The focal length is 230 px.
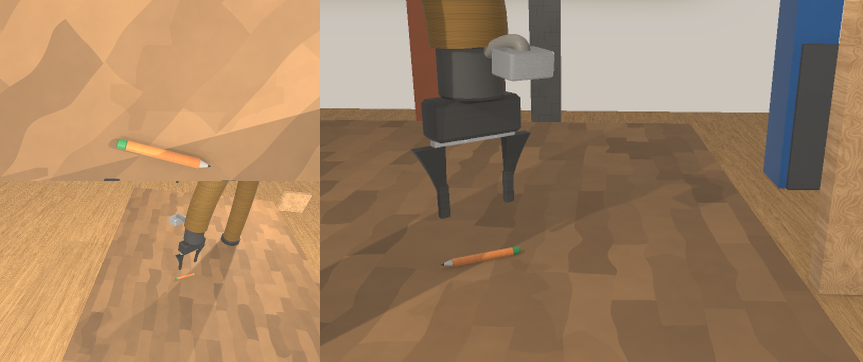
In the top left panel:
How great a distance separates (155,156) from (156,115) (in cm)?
3.6

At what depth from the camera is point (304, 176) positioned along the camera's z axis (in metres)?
0.22

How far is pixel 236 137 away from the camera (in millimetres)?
213

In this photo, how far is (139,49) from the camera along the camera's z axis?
8.05 inches

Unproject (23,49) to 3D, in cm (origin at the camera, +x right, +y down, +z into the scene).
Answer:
(-12.1, -3.7, 20.4)

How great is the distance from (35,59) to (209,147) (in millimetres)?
178

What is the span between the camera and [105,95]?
0.21m

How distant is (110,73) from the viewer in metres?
0.21

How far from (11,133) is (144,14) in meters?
0.16

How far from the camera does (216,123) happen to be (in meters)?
0.21

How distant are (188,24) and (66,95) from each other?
0.418 feet

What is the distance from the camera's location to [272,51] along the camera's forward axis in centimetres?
20.5

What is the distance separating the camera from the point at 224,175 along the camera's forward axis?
217 mm

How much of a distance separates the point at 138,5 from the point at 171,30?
36 millimetres

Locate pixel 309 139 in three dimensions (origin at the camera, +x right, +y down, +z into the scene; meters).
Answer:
(0.140, 0.045, 0.214)

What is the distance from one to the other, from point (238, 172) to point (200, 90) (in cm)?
8.7

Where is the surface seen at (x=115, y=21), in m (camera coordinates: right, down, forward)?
(-0.039, -0.061, 0.202)

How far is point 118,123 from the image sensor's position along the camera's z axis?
0.693 ft
